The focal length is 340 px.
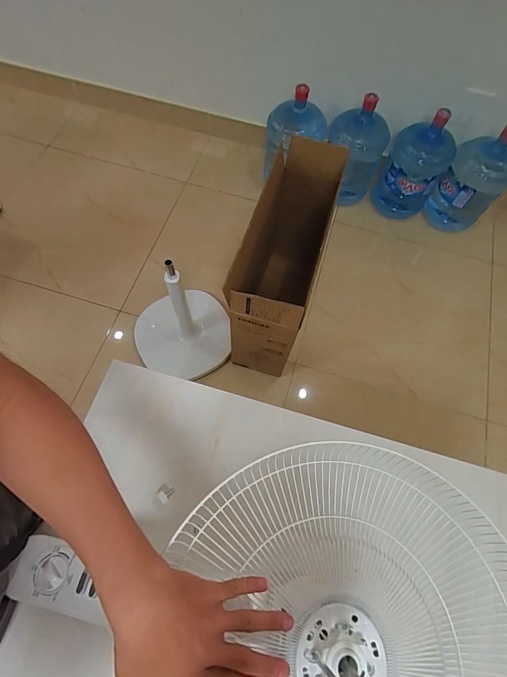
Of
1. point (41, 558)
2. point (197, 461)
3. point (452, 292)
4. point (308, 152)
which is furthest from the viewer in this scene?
point (452, 292)

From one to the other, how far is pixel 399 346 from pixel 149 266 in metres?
1.144

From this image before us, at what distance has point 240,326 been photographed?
105.0 centimetres

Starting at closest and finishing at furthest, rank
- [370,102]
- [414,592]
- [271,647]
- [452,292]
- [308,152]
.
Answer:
[271,647], [414,592], [308,152], [370,102], [452,292]

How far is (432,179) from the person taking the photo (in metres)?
1.454

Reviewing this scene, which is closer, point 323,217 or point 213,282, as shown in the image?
point 323,217

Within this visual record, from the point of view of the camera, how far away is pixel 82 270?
1.538 m

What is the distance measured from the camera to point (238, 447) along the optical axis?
600mm

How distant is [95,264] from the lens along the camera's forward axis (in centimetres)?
155.6

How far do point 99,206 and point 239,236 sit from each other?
68.5cm

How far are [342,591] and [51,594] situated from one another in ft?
1.199

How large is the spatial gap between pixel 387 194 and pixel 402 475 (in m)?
1.558

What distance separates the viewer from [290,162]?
1178mm

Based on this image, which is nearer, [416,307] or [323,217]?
[323,217]

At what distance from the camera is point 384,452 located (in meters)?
0.423

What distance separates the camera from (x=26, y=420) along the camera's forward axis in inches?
12.56

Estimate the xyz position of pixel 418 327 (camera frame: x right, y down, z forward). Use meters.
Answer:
(0.805, -0.054, 1.679)

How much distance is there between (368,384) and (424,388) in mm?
227

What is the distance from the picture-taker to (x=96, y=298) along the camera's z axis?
4.886 ft

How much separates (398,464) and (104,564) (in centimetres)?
33.4

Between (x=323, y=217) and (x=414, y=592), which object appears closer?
(x=414, y=592)

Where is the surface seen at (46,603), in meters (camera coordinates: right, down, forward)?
(-0.263, 0.337, 0.437)

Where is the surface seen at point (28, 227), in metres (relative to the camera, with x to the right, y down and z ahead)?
(-1.023, -0.505, 1.567)
